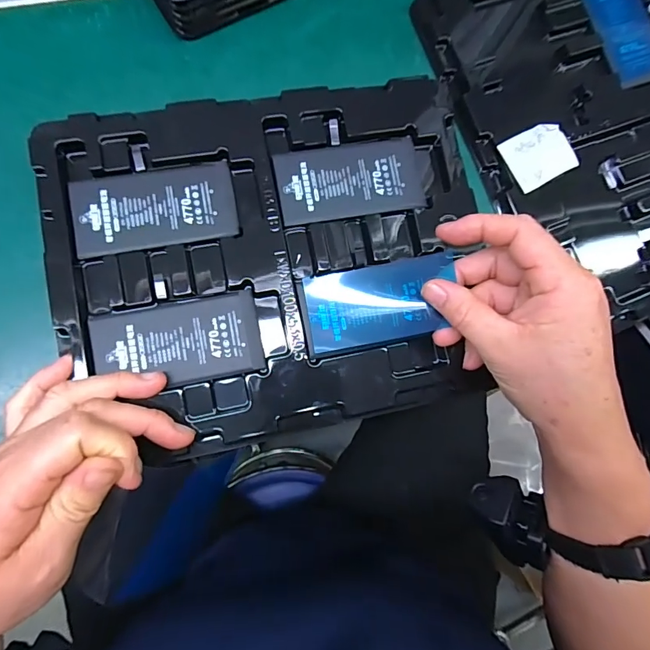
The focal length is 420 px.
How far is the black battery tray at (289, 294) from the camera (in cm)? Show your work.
Edge pixels: (43, 265), (476, 207)
Physical size ≈ 28.2 cm
Size in pixels = sqrt((476 - 43)^2 + (265 - 207)^2) = 437 px
Distance from the camera = focal length * physical size / size in pixels = 420 * 28.2 / 437 = 27.1 cm
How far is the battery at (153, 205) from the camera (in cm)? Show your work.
Edge pixels: (71, 220), (235, 197)
Physical size ≈ 10.5 cm
Size in pixels = sqrt((235 - 71)^2 + (220 - 197)^2) = 166 px
Distance from the camera = focal length * physical size / size in pixels = 420 * 10.5 / 166 = 26.6 cm
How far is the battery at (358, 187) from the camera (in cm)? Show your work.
Edge pixels: (277, 190), (420, 170)
Physical size ≈ 9.8 cm
Size in pixels = sqrt((420 - 277)^2 + (190 - 170)^2) = 144 px
Distance from the camera = focal length * physical size / size in pixels = 420 * 9.8 / 144 = 28.6 cm
